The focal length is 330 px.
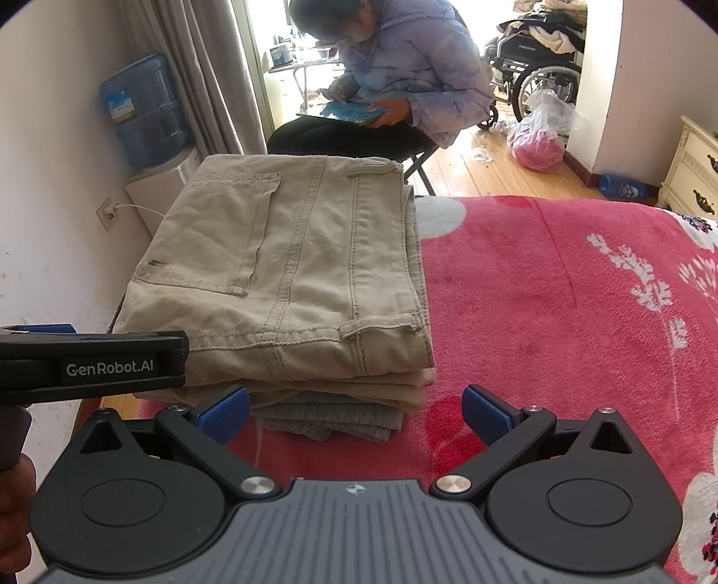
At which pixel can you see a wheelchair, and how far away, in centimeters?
(533, 68), 116.6 centimeters

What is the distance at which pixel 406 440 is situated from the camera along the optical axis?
216 millimetres

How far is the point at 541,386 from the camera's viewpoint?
0.748 feet

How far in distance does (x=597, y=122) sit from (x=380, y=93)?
41.21 inches

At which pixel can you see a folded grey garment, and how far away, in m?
(332, 416), 0.205 m

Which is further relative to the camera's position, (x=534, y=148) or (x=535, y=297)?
(x=534, y=148)

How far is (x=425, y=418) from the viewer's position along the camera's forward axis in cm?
22.2

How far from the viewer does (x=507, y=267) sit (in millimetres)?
299

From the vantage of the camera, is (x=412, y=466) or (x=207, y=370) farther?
(x=412, y=466)

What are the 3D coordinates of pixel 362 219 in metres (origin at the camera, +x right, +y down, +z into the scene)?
(0.005, -0.066, 0.243)

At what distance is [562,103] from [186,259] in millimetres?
1664

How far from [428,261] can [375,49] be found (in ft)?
2.307

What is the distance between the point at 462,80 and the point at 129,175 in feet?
3.617

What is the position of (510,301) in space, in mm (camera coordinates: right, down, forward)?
(137, -6, 276)

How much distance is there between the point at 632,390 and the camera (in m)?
0.208

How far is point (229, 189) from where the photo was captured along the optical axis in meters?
0.262

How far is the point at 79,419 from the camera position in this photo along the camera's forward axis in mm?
694

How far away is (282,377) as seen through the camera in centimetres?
17.3

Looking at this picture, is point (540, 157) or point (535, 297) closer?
point (535, 297)
